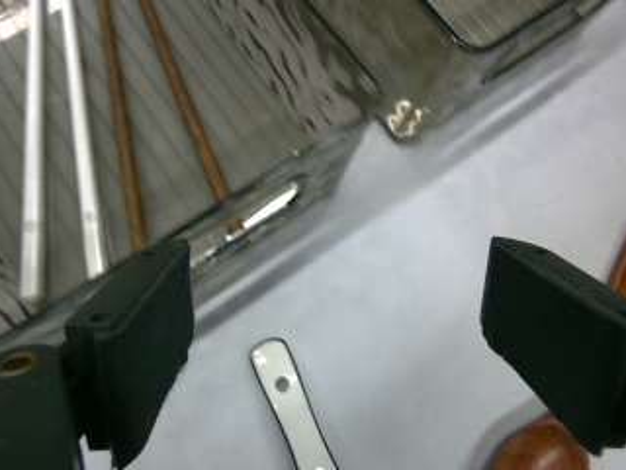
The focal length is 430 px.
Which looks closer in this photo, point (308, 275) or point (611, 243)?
point (308, 275)

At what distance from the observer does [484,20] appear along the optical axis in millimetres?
250

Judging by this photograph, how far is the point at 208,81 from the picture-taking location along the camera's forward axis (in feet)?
0.72

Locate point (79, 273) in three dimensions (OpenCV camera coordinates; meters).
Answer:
(-0.104, 0.017, 0.185)

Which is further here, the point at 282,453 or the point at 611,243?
the point at 611,243

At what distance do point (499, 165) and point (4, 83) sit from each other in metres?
0.26

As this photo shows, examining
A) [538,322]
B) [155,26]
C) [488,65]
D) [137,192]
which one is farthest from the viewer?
[155,26]

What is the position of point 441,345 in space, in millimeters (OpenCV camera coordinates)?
(60, 52, 200)

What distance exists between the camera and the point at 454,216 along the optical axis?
0.714 feet

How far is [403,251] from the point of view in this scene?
209mm

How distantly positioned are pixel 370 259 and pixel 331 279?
2.2 cm

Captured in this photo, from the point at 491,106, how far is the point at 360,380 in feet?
0.54

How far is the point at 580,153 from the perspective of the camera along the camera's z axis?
237 mm

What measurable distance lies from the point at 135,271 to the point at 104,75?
0.573 feet

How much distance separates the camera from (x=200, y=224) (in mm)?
123

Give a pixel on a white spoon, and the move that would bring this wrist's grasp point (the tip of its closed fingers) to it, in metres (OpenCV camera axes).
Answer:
(286, 402), offset (-0.019, 0.065, 0.069)

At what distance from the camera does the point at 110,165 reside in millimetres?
200

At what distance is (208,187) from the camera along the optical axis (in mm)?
203
